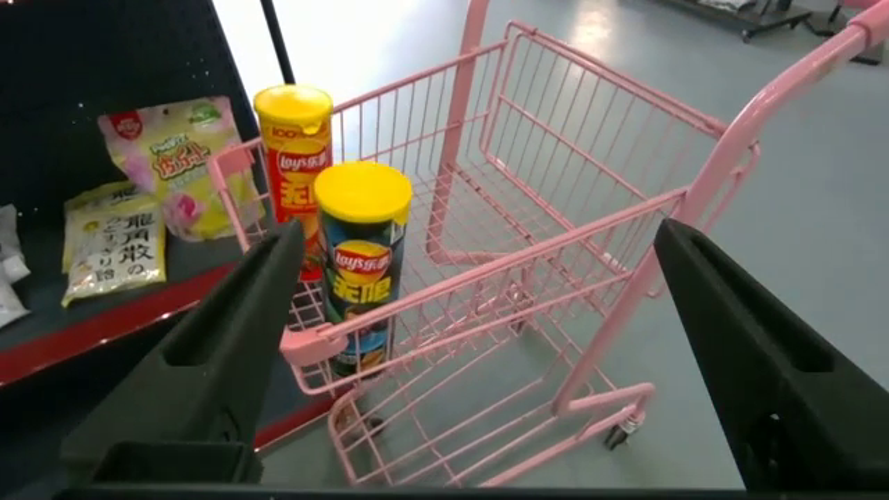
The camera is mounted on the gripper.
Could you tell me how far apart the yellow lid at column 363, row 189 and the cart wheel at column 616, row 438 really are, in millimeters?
889
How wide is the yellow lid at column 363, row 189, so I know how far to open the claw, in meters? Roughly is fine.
0.06
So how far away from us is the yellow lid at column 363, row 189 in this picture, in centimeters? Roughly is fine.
31
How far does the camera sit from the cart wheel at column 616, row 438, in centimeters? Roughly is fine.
96
